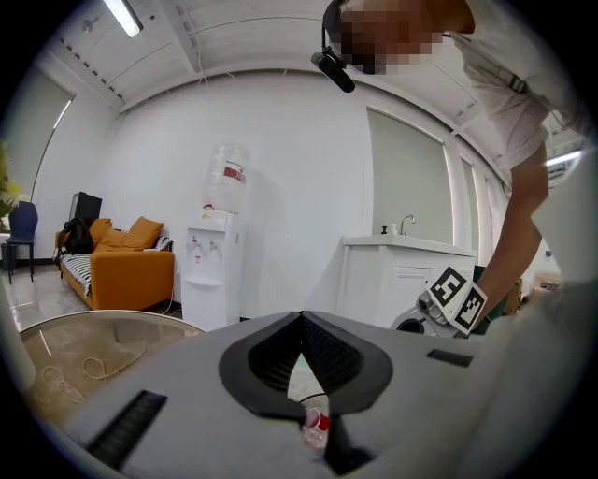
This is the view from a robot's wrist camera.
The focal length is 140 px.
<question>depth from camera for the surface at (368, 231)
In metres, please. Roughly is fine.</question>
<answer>1.12 m</answer>
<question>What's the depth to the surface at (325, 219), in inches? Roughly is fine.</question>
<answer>43 in</answer>
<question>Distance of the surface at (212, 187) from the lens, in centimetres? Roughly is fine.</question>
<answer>77 cm</answer>
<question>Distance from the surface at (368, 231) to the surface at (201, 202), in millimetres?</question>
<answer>1286 mm</answer>
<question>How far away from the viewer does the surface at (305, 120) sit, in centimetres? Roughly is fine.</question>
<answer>114 cm</answer>
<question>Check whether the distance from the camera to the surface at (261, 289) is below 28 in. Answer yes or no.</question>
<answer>no</answer>
